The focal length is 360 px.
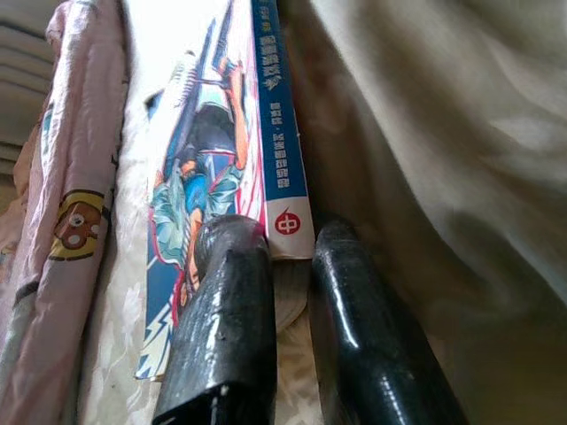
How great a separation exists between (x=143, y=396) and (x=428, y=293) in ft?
0.654

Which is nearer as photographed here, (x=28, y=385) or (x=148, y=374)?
(x=148, y=374)

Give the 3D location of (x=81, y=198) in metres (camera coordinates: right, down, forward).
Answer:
(-0.216, -0.014, 0.382)

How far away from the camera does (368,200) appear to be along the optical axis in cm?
9.3

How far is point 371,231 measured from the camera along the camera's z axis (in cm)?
9.2

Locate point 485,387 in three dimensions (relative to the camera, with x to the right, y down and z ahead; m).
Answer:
(0.046, 0.039, 0.078)

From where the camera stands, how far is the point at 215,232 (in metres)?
0.085

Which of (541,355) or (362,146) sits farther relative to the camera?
(362,146)

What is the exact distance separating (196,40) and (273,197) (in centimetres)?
18.6

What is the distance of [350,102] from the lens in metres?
0.101

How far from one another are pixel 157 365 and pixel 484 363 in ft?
0.512

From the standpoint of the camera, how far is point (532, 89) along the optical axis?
2.85 inches

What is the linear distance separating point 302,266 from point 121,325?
0.811 feet

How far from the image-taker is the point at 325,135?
10.4 centimetres

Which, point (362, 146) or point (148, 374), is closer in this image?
point (362, 146)

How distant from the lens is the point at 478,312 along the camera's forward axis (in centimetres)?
7.9

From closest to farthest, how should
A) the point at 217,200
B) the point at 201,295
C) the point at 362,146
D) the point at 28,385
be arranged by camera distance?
the point at 201,295 < the point at 362,146 < the point at 217,200 < the point at 28,385

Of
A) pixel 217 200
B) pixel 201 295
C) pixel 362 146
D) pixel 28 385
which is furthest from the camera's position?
pixel 28 385

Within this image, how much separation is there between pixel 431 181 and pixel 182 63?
0.739 ft

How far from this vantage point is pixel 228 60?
0.175 metres

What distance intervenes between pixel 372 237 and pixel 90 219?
0.365 m

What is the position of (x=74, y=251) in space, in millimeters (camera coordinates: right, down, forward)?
(-208, 41, 357)

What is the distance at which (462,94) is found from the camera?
81 millimetres
